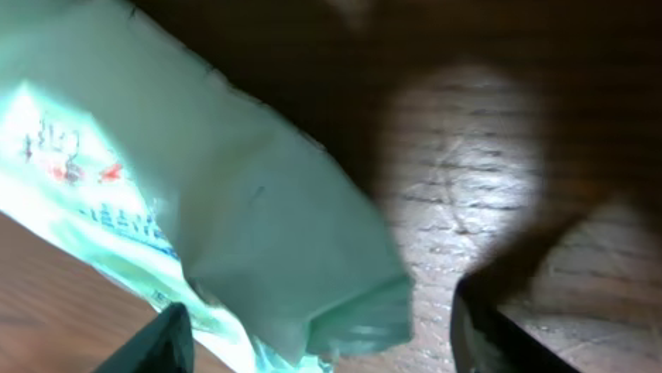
Question: Is the spot at 123,291 at a shallower depth than the spot at 3,260? (Y/N)
Answer: Y.

